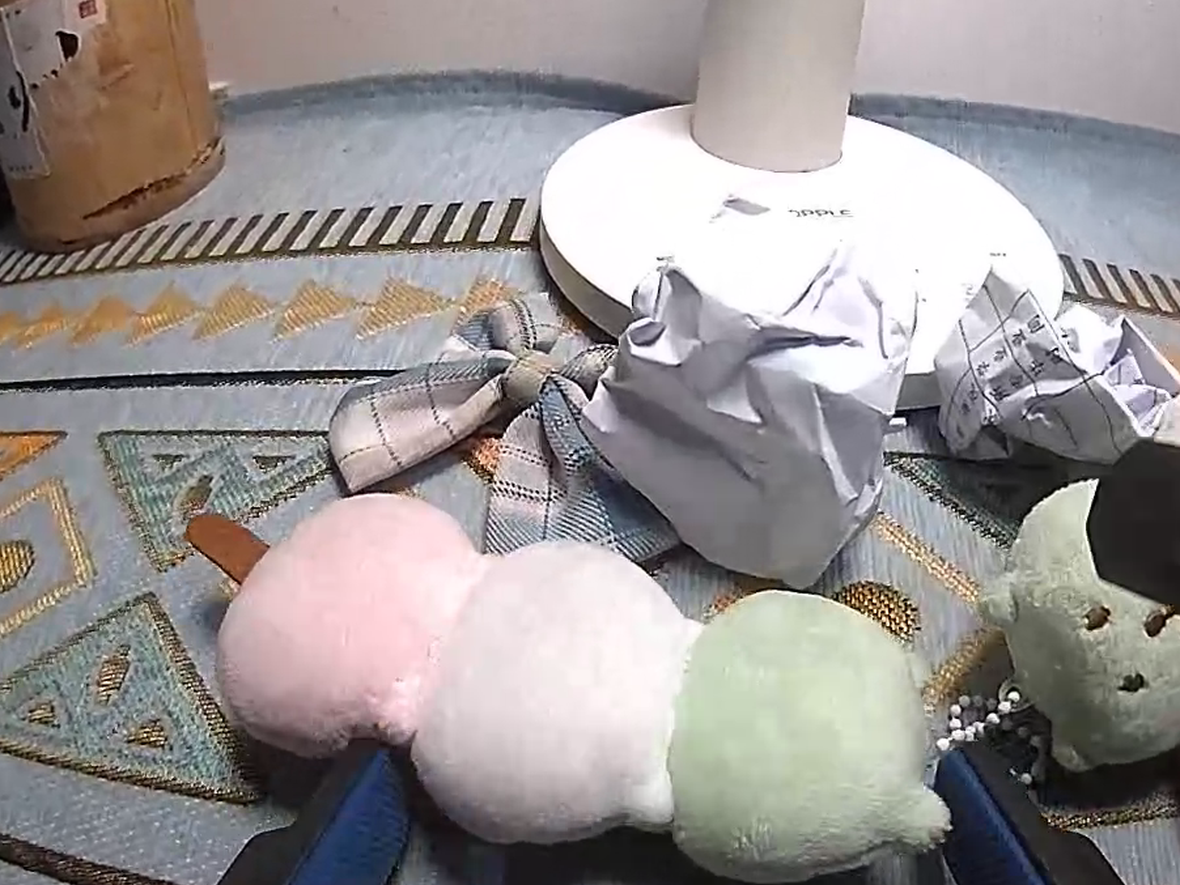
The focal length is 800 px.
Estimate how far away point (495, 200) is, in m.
0.243
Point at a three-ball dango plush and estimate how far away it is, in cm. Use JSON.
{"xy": [569, 689], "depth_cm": 10.7}
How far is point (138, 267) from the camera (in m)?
0.223
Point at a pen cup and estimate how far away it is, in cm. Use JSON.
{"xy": [97, 69], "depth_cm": 18.7}
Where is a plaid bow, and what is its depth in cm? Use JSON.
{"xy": [476, 398], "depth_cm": 16.7}
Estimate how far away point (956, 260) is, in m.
0.207
